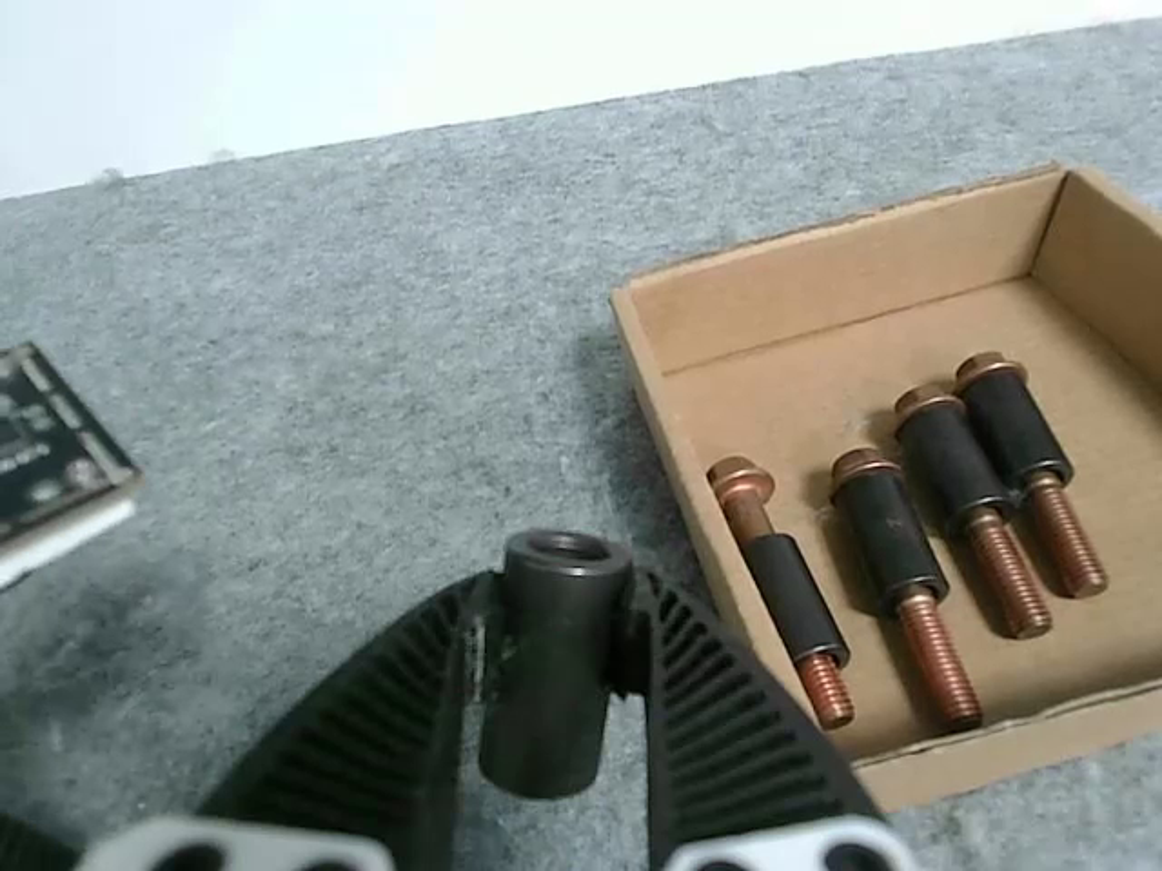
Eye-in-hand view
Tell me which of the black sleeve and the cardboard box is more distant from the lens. The cardboard box.
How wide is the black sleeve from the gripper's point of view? Roughly 2.1 cm.
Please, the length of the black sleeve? Roughly 4.0 cm.
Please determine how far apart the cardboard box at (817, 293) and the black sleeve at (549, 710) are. Roughly 18.3 cm.
